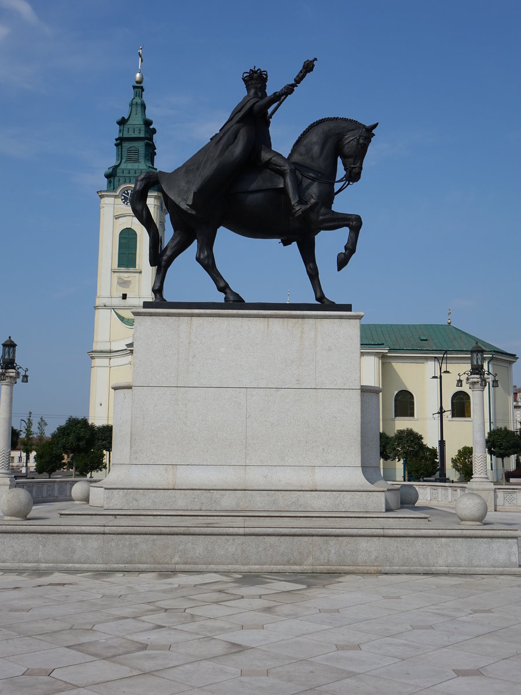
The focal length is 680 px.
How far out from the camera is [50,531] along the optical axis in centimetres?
916

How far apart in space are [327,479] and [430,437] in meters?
57.1

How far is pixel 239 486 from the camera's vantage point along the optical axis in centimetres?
1023

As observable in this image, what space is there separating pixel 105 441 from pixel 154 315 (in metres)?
51.1

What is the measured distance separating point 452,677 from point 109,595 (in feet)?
13.6

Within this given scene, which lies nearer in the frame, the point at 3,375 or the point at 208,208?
the point at 208,208

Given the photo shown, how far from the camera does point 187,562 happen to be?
9.05 meters

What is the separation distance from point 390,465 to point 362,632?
59.1 metres

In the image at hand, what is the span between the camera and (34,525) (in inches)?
366

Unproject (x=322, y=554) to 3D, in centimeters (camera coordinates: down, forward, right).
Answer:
(278, 910, 83)

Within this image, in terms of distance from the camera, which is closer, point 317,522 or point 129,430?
point 317,522

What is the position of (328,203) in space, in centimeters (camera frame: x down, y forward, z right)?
(-245, 1157, 116)

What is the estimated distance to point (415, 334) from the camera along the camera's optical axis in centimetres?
7119

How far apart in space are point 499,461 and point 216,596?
199 feet

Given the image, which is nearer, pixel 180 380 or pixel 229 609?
pixel 229 609

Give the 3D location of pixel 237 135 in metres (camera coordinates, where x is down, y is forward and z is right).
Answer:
(-3.53, 11.31, -0.38)

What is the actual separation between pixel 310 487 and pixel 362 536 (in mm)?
1302

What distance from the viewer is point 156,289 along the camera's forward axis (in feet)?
38.3

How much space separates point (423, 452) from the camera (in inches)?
2093

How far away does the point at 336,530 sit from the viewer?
9.07 metres

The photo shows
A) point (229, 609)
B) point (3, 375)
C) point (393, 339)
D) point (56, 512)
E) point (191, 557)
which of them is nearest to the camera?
point (229, 609)

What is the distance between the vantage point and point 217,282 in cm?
1173

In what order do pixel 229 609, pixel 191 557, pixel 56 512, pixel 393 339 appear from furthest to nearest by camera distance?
pixel 393 339 > pixel 56 512 > pixel 191 557 > pixel 229 609
